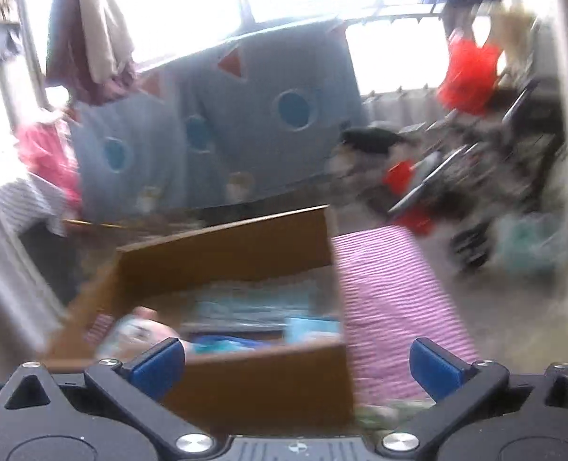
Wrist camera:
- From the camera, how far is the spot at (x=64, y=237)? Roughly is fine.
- 1.5 m
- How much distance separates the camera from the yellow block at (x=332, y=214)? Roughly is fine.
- I don't see the yellow block anywhere in the frame.
